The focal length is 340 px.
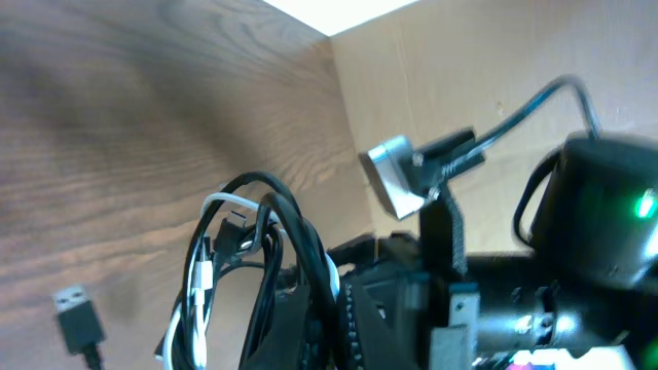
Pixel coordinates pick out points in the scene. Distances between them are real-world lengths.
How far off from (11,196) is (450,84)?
80.4 centimetres

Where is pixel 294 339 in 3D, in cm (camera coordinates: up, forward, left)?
(-3.0, 6.4, 0.7)

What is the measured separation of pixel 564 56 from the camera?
27.83 inches

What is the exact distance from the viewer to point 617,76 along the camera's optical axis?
68.1 cm

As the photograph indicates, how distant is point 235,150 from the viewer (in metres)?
0.462

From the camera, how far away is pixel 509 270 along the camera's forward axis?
0.183m

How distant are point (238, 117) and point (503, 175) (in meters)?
0.639

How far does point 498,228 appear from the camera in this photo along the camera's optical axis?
825 mm

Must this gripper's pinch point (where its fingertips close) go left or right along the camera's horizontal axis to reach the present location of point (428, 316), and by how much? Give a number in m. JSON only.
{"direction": "right", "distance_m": 0.046}

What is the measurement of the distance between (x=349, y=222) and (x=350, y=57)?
435mm

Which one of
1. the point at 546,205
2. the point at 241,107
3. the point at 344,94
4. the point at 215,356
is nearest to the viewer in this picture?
the point at 546,205

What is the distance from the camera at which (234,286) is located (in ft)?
1.351

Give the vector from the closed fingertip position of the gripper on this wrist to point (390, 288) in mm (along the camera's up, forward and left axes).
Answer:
(-13, 55, -27)

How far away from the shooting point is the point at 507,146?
2.577 ft

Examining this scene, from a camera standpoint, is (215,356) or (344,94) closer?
(215,356)

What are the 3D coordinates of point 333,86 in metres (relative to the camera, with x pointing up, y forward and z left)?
(0.253, 0.856, -0.006)

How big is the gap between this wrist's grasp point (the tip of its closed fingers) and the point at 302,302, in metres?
0.017

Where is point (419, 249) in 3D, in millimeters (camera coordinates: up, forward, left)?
(-36, 190, -50)

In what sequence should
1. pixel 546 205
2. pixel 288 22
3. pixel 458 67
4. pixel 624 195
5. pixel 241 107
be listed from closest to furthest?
1. pixel 624 195
2. pixel 546 205
3. pixel 241 107
4. pixel 288 22
5. pixel 458 67

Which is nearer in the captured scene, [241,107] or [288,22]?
[241,107]

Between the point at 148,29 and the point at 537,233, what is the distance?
1.357ft

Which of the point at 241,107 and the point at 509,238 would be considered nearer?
the point at 241,107

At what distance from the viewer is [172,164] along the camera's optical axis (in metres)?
0.360

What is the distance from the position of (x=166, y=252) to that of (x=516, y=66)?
787 mm

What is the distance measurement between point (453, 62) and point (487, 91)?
106 millimetres

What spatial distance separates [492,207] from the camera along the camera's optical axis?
32.31 inches

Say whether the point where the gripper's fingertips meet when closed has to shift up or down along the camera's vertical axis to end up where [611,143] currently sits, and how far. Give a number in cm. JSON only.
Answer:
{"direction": "up", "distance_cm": 5.6}
